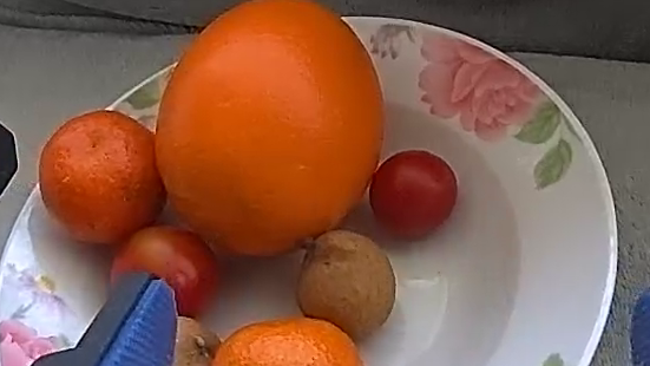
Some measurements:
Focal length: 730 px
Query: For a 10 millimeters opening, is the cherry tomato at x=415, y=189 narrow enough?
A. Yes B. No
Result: B
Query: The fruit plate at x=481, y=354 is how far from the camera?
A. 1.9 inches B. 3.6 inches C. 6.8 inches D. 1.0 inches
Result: C
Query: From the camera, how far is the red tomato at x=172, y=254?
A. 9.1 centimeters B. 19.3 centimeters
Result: B
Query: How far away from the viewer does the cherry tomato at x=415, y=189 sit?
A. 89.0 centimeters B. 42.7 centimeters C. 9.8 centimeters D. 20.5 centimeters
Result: D
